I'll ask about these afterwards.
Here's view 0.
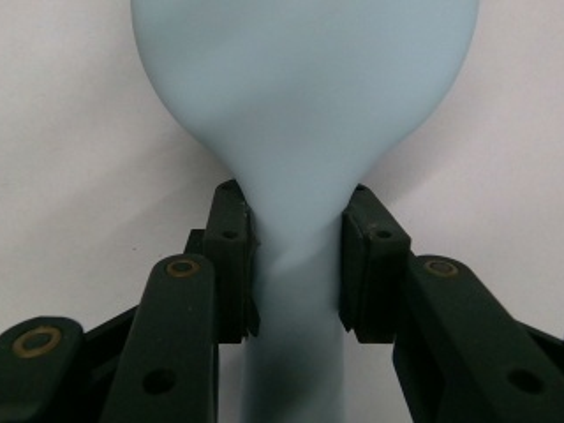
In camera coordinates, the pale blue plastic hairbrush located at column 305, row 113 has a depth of 0.071 m.
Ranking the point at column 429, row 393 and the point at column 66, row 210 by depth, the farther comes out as the point at column 66, row 210.
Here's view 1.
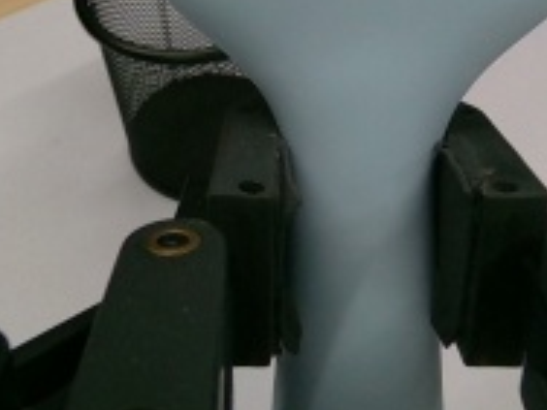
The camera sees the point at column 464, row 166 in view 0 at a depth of 0.118 m.
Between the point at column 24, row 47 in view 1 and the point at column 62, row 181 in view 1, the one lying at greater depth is the point at column 24, row 47 in view 1.
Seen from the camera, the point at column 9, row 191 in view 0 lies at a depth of 0.113 m.
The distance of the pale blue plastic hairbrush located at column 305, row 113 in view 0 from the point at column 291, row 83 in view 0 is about 0.006 m.
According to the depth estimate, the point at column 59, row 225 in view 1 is 0.299 m from the camera.
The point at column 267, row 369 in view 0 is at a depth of 0.086 m.
